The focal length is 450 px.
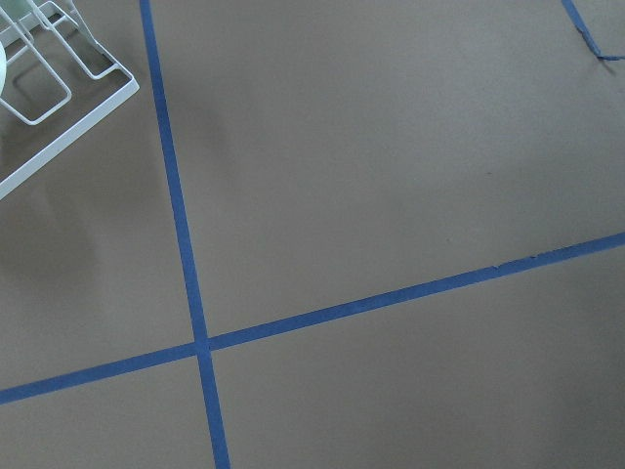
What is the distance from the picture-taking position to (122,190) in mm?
376

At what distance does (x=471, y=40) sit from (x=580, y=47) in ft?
0.337

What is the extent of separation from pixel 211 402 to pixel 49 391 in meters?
0.118

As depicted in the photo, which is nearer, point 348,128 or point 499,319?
point 499,319

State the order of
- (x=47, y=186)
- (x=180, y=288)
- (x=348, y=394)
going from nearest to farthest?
(x=348, y=394) < (x=180, y=288) < (x=47, y=186)

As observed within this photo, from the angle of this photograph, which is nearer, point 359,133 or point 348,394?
point 348,394

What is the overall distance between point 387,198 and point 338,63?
0.456 ft

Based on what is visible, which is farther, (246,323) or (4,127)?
(4,127)

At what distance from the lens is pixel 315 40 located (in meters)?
0.424

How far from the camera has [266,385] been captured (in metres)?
0.329

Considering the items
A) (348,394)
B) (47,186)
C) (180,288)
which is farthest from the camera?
(47,186)

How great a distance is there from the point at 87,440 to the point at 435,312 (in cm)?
26.7

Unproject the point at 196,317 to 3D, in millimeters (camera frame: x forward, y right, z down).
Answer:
(344, -88, 61)

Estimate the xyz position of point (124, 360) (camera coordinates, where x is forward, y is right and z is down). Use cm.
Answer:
(33.4, -13.9, 9.1)

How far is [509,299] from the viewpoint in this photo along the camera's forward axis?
1.145 feet

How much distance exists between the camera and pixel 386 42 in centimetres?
42.4

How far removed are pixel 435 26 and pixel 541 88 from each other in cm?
11.3

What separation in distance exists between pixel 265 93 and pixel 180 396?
26.1cm

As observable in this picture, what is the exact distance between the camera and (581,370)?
33.2 centimetres

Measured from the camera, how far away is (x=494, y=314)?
0.345 metres

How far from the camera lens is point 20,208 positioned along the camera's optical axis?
0.370 meters

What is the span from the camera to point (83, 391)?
32.7 centimetres

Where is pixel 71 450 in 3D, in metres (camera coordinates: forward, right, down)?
(0.315, -0.168, 0.149)
